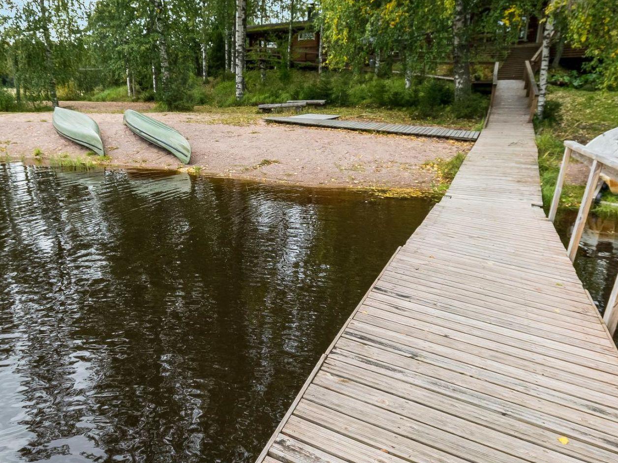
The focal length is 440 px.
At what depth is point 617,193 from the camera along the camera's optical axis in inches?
379

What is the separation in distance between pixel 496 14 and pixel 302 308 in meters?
13.5

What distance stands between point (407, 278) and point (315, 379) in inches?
78.2

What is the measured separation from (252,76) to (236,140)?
13.3 metres

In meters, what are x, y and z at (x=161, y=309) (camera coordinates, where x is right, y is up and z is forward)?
(-1.76, -0.92, 5.00)

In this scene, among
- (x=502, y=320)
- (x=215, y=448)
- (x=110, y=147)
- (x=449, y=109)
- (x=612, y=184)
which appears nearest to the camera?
(x=215, y=448)

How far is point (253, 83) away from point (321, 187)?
55.4ft

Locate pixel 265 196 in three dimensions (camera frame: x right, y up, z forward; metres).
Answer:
(-1.03, 0.80, 9.79)

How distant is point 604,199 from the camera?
985 cm

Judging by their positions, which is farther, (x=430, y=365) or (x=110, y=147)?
(x=110, y=147)

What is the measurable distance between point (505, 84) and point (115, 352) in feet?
73.8

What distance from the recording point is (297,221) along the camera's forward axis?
8.21m

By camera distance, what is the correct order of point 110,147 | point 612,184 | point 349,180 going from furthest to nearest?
point 110,147
point 349,180
point 612,184

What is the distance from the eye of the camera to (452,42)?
16.4 m

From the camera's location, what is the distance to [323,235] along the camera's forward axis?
7550 mm

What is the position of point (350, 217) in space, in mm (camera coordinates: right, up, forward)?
(728, 278, 8486)

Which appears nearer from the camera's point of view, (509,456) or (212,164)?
(509,456)

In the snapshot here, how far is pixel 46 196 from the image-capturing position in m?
8.91

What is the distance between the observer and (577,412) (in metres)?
3.01

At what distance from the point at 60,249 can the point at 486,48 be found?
24835 millimetres

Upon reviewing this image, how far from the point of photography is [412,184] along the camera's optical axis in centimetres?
1075

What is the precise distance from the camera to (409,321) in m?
3.95

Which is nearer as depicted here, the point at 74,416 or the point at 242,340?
the point at 74,416
